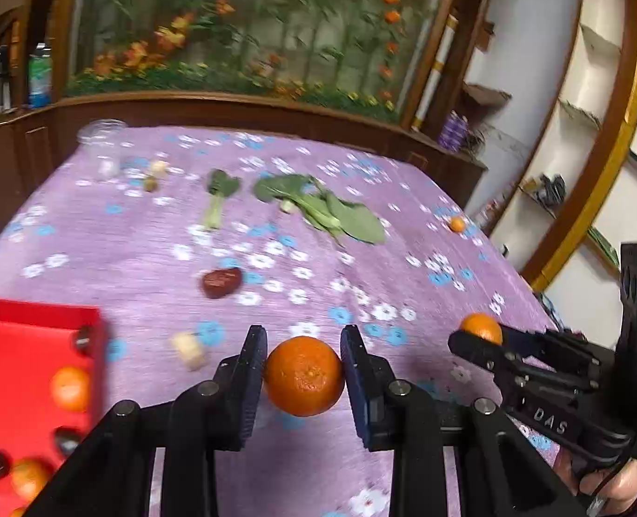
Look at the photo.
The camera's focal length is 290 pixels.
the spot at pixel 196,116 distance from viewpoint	1.05 m.
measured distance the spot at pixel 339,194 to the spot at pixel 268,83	0.96 m.
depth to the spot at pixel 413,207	0.56 m.
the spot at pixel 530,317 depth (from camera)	0.38 m.
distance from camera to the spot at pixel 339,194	0.50 m.
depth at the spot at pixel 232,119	1.12 m.
